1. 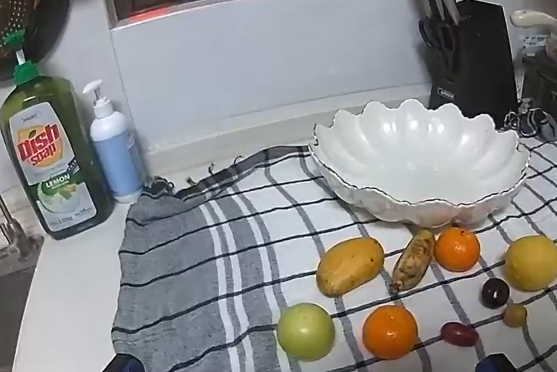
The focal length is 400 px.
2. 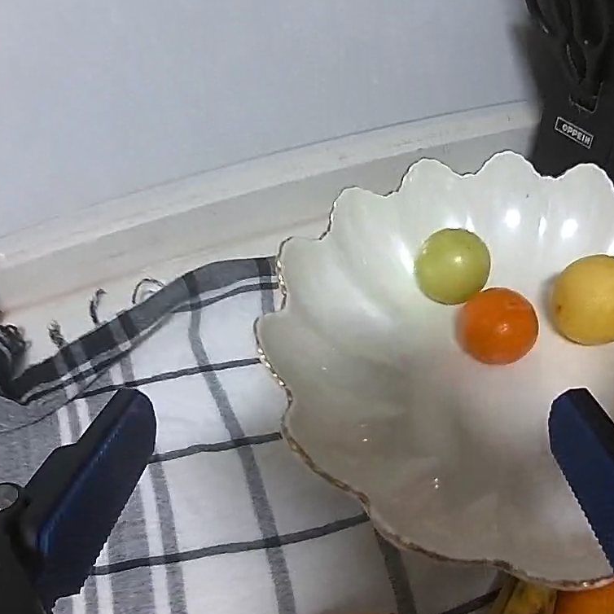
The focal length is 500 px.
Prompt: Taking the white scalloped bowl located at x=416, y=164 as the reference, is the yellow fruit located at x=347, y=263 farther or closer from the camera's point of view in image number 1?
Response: closer

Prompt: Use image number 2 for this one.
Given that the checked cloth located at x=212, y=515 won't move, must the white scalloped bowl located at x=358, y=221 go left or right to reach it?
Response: left

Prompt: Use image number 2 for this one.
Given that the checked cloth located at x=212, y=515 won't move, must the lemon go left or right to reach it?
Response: left

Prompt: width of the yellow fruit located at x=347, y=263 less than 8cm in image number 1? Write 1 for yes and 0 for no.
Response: 1

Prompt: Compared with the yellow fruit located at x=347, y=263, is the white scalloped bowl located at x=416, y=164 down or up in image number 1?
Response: up

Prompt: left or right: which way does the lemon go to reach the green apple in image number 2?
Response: left

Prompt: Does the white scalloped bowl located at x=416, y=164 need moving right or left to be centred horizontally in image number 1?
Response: left

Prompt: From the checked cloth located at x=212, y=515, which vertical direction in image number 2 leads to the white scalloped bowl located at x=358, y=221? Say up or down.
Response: up

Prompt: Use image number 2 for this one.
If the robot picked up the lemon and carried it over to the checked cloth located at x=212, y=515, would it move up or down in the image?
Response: down

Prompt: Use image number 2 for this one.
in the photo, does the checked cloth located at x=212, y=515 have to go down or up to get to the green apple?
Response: up

